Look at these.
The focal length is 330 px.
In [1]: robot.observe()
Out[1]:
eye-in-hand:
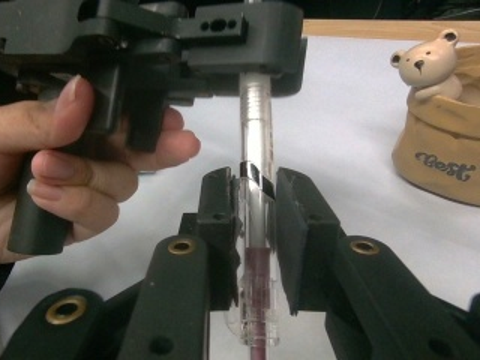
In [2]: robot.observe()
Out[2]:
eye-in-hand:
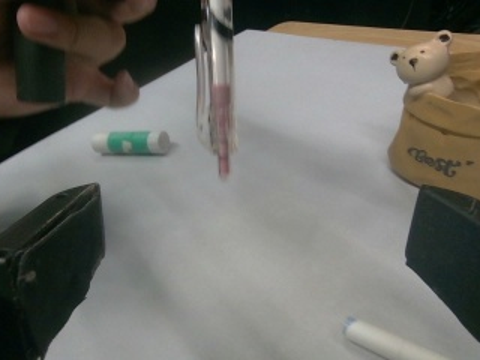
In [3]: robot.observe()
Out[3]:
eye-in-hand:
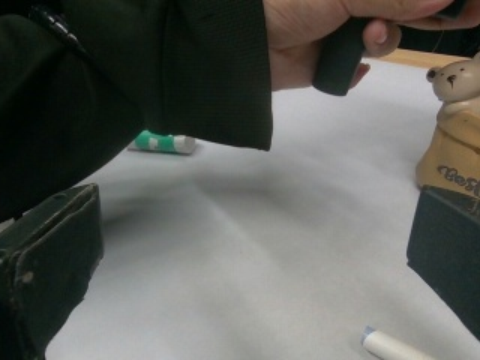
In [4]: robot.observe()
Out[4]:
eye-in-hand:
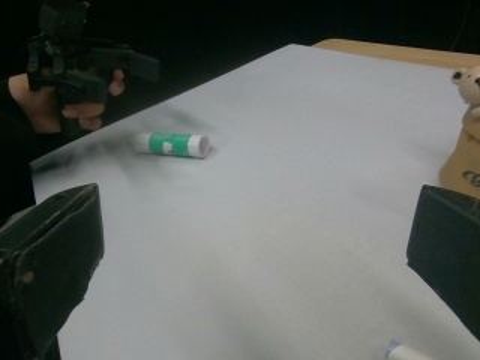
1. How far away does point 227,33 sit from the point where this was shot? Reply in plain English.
The distance from the camera to point 227,33 is 102.1 cm.
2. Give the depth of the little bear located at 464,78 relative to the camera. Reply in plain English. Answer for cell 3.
Relative to the camera, the little bear located at 464,78 sits at a depth of 19.6 cm.
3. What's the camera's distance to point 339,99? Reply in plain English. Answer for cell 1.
The depth at point 339,99 is 34.8 cm.
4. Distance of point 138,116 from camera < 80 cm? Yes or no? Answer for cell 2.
Yes.
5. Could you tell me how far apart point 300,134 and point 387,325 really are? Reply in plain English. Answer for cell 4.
The straight-line distance between point 300,134 and point 387,325 is 22.4 cm.
